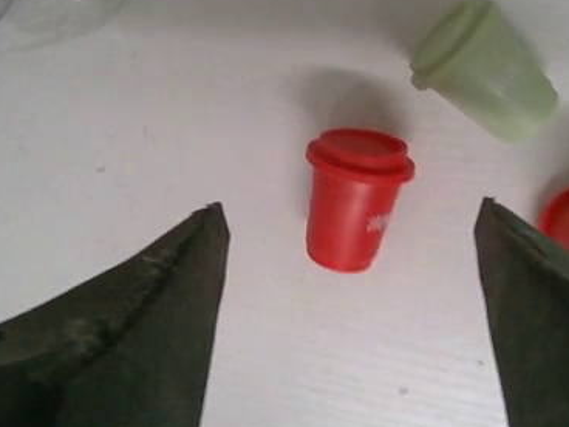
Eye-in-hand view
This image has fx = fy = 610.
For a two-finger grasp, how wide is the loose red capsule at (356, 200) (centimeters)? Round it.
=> I'd put it at 3 cm.
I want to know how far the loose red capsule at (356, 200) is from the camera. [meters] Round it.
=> About 0.19 m from the camera.
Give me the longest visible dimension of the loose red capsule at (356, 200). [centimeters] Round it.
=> Estimated 5 cm.
